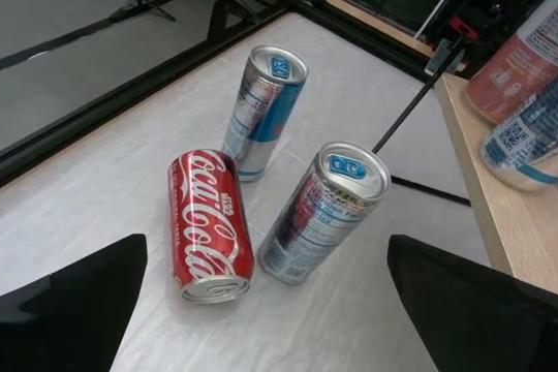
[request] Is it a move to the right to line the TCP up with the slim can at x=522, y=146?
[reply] Yes.
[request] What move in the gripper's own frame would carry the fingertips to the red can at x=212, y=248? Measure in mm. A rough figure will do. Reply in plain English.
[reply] I can touch the red can at x=212, y=248 with my fingertips by moving 26 millimeters to the left, 66 millimeters down and 114 millimeters forward.
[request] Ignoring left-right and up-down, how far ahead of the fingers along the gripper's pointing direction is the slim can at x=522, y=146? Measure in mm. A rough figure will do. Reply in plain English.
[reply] The approach-axis offset between the TCP and the slim can at x=522, y=146 is 111 millimeters.
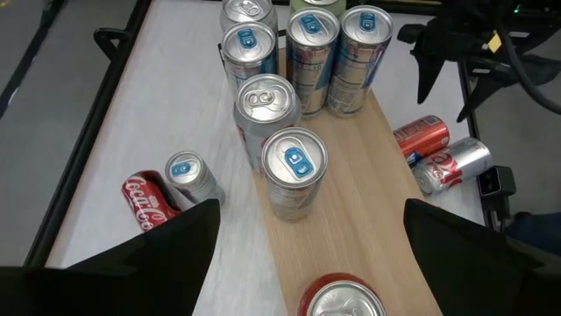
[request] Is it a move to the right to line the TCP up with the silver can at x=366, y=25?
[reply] Yes.
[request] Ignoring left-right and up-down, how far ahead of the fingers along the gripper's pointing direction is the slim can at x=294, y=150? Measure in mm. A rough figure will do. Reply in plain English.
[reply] The approach-axis offset between the TCP and the slim can at x=294, y=150 is 118 millimeters.
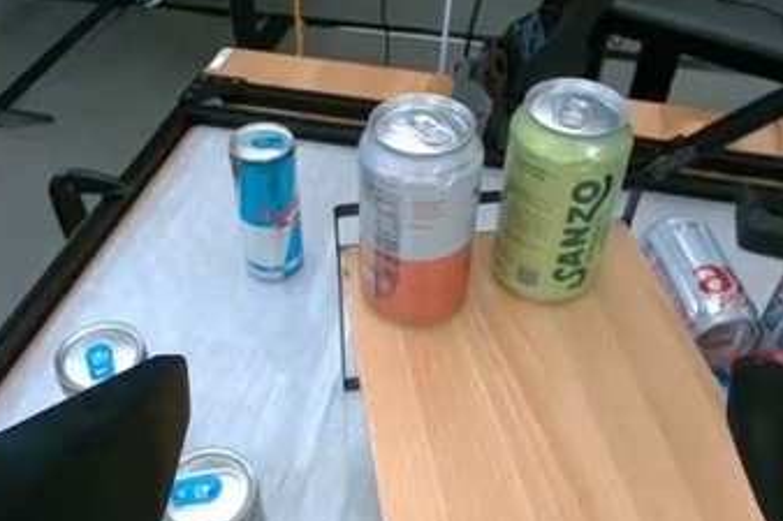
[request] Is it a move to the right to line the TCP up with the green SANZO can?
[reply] Yes.
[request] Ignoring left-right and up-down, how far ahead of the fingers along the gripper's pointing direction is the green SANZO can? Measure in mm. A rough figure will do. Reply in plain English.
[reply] The approach-axis offset between the TCP and the green SANZO can is 282 millimeters.
